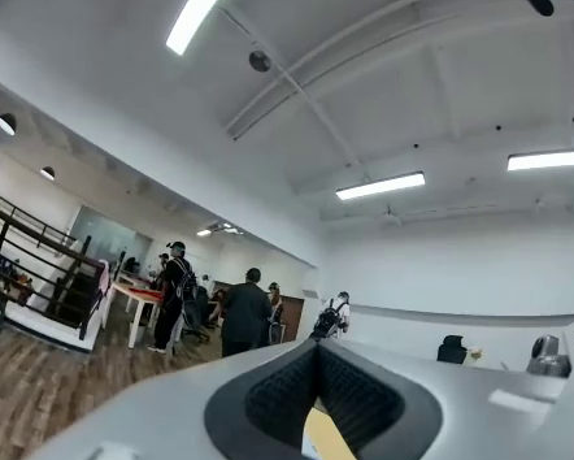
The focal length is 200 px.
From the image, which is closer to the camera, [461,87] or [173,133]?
[461,87]

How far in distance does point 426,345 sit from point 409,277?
46.83 inches

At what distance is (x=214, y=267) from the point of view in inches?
263.85

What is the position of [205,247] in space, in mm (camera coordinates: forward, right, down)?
(6619, -2795, 574)

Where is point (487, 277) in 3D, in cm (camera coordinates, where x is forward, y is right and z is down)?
(203.5, 306.8, 69.2)

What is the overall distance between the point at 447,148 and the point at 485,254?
181.6 centimetres

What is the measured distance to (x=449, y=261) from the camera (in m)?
2.554

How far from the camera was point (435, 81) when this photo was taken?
1.476 m

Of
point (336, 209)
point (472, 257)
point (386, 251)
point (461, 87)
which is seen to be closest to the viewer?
point (461, 87)

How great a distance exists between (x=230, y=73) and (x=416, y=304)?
14.629 feet

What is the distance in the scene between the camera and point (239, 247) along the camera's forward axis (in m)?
7.166

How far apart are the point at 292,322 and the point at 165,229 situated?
5.080m

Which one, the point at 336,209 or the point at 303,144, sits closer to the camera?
the point at 303,144

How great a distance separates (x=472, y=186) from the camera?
2.315m

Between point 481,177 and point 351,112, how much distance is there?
7.338ft

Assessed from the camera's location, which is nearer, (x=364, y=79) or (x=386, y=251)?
(x=364, y=79)

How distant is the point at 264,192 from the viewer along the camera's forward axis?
3.526 m

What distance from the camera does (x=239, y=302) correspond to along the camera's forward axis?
6.836 ft

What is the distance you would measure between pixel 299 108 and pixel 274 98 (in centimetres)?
35.8

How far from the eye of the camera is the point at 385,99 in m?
1.939

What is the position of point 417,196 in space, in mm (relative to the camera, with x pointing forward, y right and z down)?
(3046, 2325, -641)

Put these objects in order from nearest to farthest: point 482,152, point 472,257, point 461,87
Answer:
point 461,87 < point 482,152 < point 472,257

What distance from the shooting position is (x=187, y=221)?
627.5 cm
